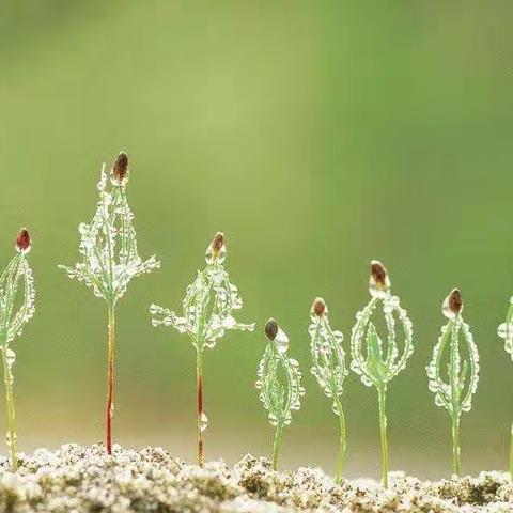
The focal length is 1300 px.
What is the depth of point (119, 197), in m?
0.218
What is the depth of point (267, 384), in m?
0.230
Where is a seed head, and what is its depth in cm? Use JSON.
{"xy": [378, 280], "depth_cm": 21.0}
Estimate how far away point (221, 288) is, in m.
0.227
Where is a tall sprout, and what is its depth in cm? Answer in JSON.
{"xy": [110, 259], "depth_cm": 21.9}
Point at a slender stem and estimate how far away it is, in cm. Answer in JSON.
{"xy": [110, 379], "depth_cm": 21.8}
